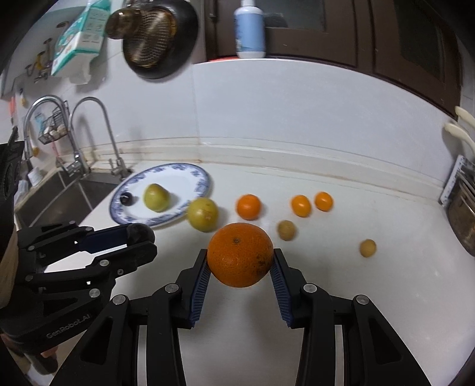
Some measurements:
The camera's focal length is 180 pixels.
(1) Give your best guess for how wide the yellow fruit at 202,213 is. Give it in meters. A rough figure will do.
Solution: 0.04 metres
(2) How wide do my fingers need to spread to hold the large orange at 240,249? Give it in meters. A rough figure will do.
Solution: 0.04 metres
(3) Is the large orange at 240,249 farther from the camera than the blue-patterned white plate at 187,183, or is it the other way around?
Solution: the blue-patterned white plate
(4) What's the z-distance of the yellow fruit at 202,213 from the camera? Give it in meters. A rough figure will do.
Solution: 0.24 metres
